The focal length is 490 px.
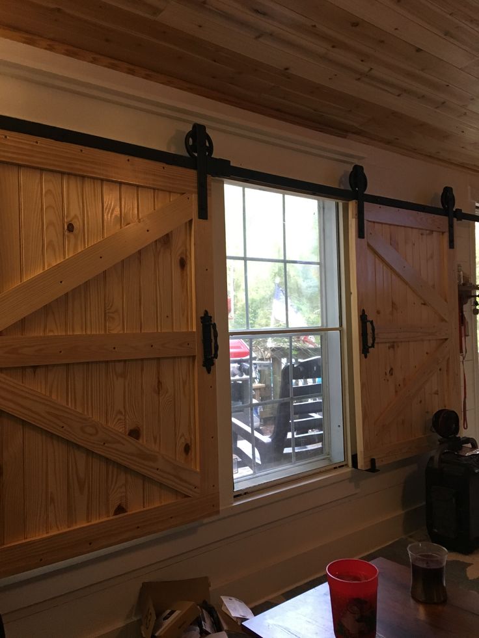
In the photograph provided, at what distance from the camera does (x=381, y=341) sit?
320cm

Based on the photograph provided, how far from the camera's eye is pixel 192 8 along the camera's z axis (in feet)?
6.43

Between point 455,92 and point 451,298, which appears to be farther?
point 451,298

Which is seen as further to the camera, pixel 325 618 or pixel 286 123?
pixel 286 123

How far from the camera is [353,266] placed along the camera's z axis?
3.04 metres

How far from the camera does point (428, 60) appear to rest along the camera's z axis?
245cm

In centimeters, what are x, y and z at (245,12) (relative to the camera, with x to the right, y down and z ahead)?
(2, -124, 200)

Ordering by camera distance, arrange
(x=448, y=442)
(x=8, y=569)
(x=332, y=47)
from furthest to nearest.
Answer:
1. (x=448, y=442)
2. (x=332, y=47)
3. (x=8, y=569)

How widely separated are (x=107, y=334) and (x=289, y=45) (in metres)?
1.55

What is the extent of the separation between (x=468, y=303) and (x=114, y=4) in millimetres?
3462

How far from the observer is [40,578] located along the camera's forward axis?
200 centimetres

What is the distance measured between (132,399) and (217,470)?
565mm

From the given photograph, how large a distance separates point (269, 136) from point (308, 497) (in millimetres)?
2084

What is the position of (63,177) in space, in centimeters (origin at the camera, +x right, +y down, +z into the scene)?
(-71, -57, 200)

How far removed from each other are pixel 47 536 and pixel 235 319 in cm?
144

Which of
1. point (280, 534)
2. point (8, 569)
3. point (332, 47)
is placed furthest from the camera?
point (280, 534)

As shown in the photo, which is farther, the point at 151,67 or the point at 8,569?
the point at 151,67

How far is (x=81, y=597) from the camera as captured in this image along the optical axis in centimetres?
210

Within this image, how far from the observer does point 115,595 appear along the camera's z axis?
2.19m

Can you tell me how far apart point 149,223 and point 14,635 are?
1762 mm

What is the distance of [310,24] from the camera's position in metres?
2.10

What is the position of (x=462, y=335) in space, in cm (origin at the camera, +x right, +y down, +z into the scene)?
(179, 13, 396)

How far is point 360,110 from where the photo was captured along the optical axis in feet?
9.85
